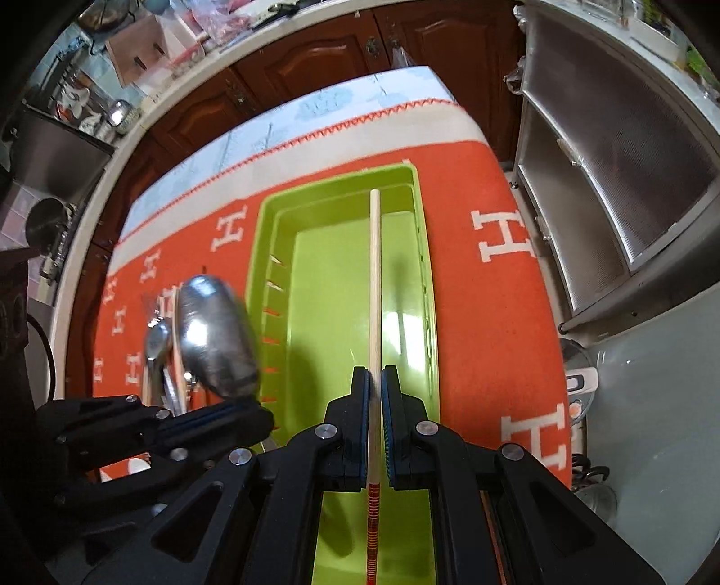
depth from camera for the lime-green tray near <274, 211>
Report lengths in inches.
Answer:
From the lens, the lime-green tray near <274, 211> is about 8.0 inches away.
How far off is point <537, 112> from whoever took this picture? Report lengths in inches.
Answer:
Measured from the camera, point <537, 112> is 18.6 inches away.
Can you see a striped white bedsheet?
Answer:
no
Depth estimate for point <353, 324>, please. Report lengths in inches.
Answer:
The z-distance from the camera to point <353, 324> is 7.6 inches.
